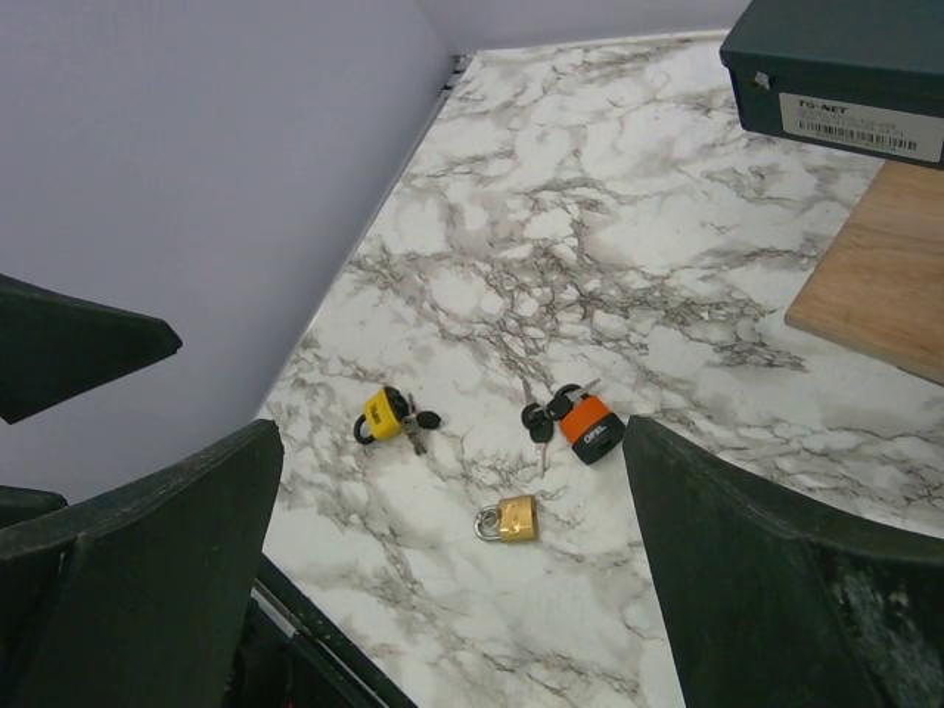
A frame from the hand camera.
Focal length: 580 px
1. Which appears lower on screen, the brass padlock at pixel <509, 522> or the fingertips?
The brass padlock at pixel <509, 522> is lower in the 2D image.
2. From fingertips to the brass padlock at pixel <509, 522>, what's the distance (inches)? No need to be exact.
Around 14 in to the brass padlock at pixel <509, 522>.
